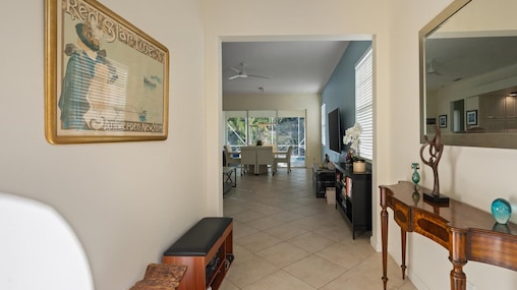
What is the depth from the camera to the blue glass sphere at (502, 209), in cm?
106.2
